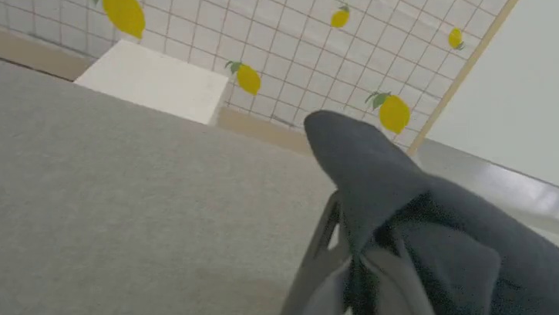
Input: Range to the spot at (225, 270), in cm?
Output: 23.0 cm
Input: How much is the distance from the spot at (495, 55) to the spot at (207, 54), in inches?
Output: 27.0 in
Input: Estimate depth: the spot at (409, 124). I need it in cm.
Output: 82.8 cm
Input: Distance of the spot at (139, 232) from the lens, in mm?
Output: 234 mm
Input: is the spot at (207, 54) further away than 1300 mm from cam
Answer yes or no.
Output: No
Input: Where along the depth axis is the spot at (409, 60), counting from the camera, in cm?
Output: 74.0 cm
